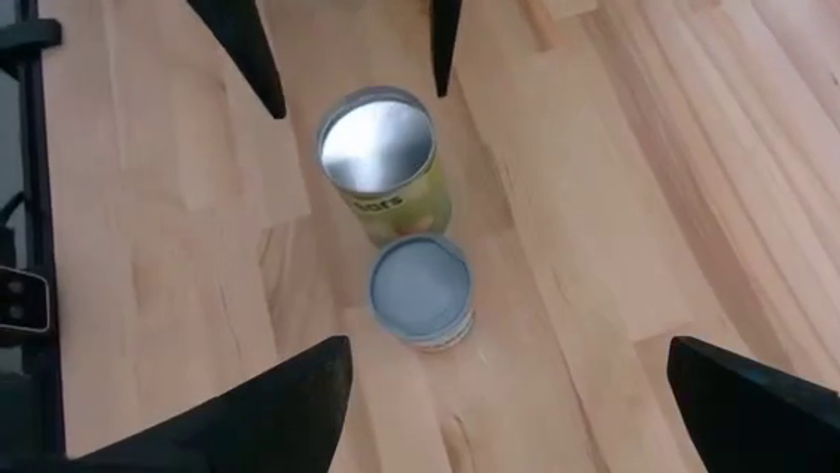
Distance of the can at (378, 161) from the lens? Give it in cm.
Its depth is about 26.3 cm.
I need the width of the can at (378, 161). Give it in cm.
The can at (378, 161): about 5.9 cm.
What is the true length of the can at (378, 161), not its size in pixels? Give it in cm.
8.6 cm end to end.
